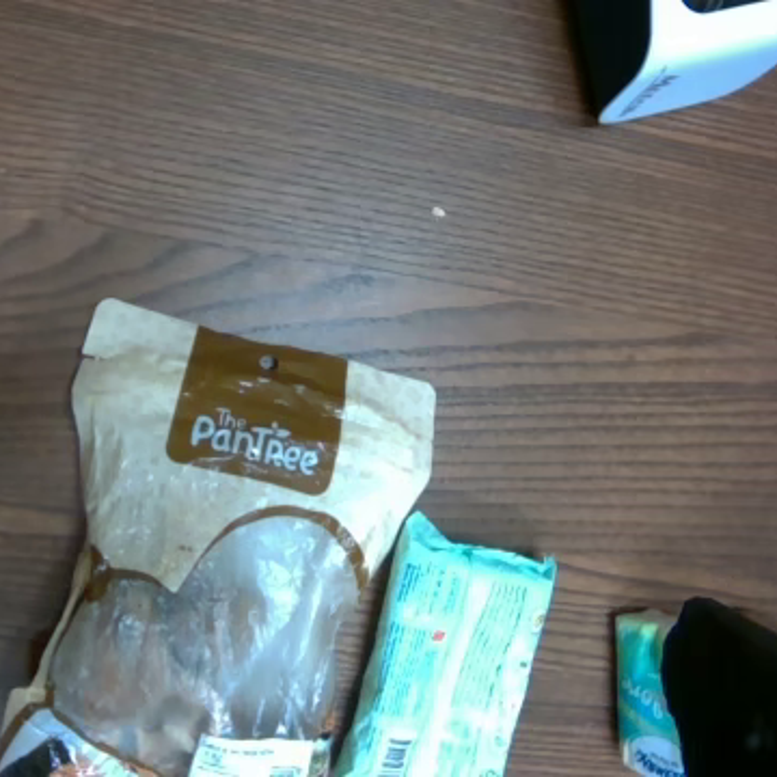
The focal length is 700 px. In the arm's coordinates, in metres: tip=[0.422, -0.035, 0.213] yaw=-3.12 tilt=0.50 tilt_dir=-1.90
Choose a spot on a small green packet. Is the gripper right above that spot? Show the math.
Small green packet: pixel (648, 737)
Where the gripper would land: (202, 478)
Error right in the image ≈ 0.209 m
Error up in the image ≈ -0.124 m
Image right, in the arm's axes = (cos(yaw), sin(yaw)) = (cos(-3.12), sin(-3.12)) = (-1.000, -0.022)
Image up, in the arm's axes = (-sin(yaw), cos(yaw)) = (0.022, -1.000)
Move = error right × image right + error up × image up = 0.209 × (-1.000, -0.022) + (-0.124) × (0.022, -1.000) = (-0.212, 0.119) m
Target = tip + move = (0.422, -0.035) + (-0.212, 0.119) = (0.210, 0.084) m
Distance to move = √((-0.212)² + 0.119²) = 0.243 m
Lined up (within 0.02 m)? 0.243 ≥ 0.02, so no
